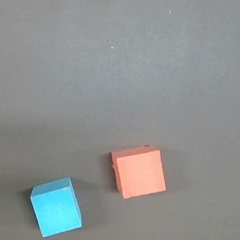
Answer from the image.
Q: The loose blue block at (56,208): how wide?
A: roughly 2.5 inches
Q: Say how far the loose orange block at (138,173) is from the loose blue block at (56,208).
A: It's about 5.0 inches.
